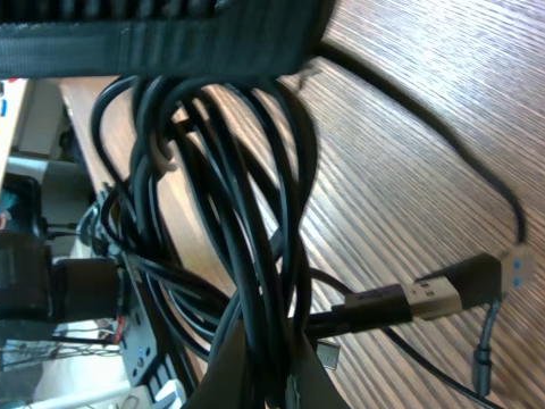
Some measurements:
Distance of the USB plug at [444, 294] from the lens (cm)? 11.7 cm
Distance of the point at [434, 122] from the lens (cm)? 19.1 cm
Distance of the point at [441, 211] from the lens (cm)? 18.5 cm
